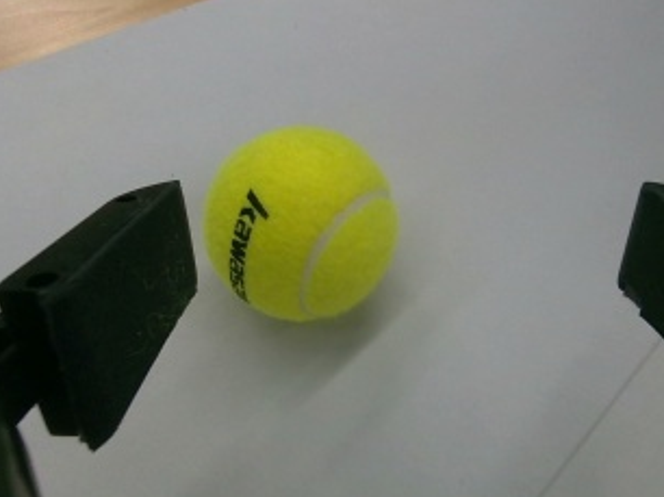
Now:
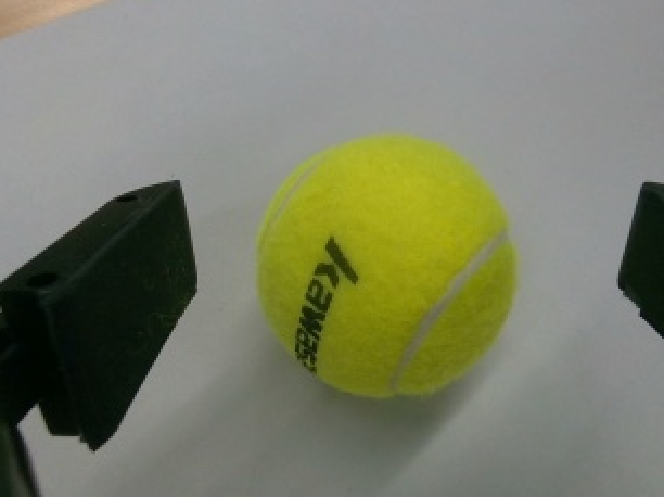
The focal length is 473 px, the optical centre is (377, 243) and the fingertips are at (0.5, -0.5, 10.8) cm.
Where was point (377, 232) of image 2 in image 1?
[281, 184]
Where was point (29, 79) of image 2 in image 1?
[25, 101]
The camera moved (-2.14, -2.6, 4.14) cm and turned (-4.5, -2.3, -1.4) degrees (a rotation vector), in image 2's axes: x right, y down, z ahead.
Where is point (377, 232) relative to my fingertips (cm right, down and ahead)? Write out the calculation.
Same point in image 1: (281, 184)
Lens distortion: small
Without the rotation = (281, 184) rotated by (4.5, 2.3, 1.4) degrees = (301, 144)
Disparity in y = 144 − 232 = -88 px
Pixels from centre = 144 − 243 = -99 px
Depth = (focal length × move down − pixels from centre × move ahead) ÷ disparity = (473 × (-2.6) − (-99) × 4.14) ÷ (-88) = (-1229.8 − (-409.86)) ÷ (-88) = -819.94 ÷ (-88) = 9.3 cm
Right of the camera = (x − centre x) × depth ÷ focal length = (377 − 377) × 9.3 ÷ 473 = 0.0 cm
Down from the camera = (y − centre y) × depth ÷ focal length = (232 − 243) × 9.3 ÷ 473 = -0.2 cm
From the fingertips = (right, down, depth) − fingertips = (0.0, -0.2, 9.3) − (0.5, -0.5, 10.8) = (-0.5, 0.3, -1.5) cm
Would the fingertips close on that exact spot? yes
